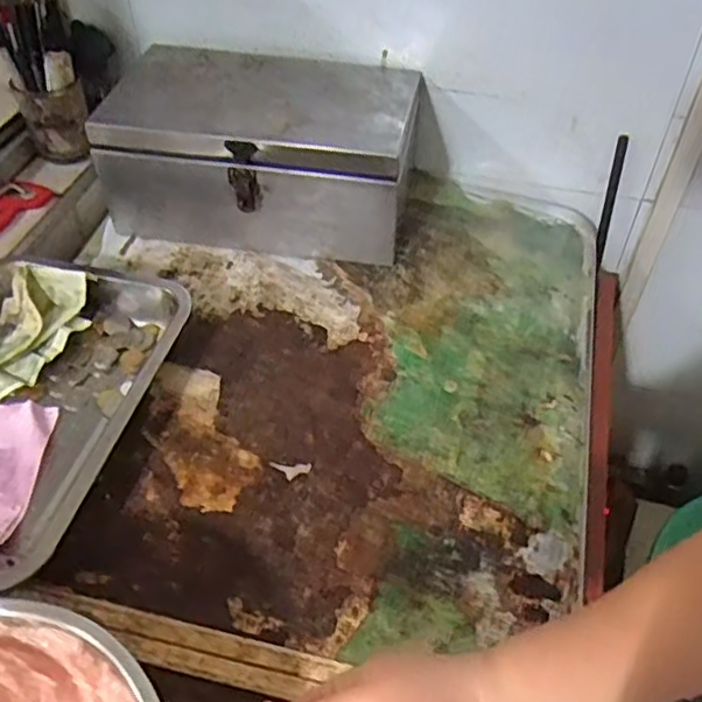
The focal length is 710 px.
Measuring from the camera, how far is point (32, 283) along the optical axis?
2.144 feet

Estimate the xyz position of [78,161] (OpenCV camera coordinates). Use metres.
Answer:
(-0.304, -0.211, 0.805)

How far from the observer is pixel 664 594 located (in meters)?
0.34

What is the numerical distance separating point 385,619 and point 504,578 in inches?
3.65

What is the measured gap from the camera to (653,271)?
885mm

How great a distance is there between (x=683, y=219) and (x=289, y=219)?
461 millimetres

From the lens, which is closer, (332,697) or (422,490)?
(332,697)

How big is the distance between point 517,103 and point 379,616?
22.47 inches

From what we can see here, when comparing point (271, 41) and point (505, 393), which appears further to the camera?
point (271, 41)

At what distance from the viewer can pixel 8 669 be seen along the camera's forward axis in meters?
0.38

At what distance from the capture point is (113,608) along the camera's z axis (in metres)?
0.49

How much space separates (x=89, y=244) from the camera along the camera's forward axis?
2.527 ft

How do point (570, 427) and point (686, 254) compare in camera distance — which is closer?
point (570, 427)

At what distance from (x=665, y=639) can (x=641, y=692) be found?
27 millimetres

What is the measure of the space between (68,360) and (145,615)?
0.846ft

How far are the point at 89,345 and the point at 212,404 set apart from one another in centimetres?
13.5

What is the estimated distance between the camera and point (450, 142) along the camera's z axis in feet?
2.71

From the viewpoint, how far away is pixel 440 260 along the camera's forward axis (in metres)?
0.75

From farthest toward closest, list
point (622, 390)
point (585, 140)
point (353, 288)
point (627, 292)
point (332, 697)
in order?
point (622, 390) → point (627, 292) → point (585, 140) → point (353, 288) → point (332, 697)

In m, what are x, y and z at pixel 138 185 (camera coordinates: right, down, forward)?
(-0.213, -0.165, 0.721)

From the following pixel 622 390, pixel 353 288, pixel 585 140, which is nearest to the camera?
pixel 353 288

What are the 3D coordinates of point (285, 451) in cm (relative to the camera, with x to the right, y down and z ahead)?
(-5.4, 8.3, 58.2)

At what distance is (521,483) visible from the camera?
564 mm
